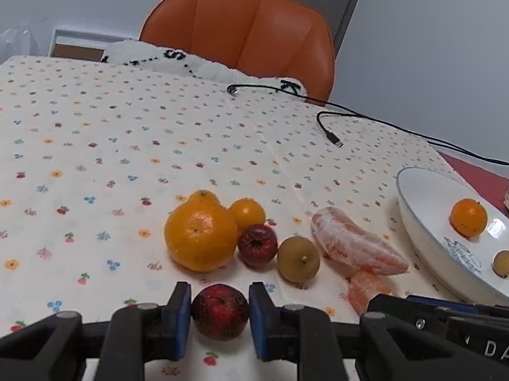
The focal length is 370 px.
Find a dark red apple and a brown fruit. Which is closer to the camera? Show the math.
Dark red apple: at (219, 309), depth ≈ 14.1 cm
Brown fruit: at (296, 258), depth ≈ 20.5 cm
Compare the depths: 14.1 < 20.5
Closer: dark red apple
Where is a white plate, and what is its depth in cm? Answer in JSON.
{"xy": [433, 197], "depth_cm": 35.2}
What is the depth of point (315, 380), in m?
0.066
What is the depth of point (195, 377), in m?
0.149
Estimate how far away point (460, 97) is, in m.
1.025
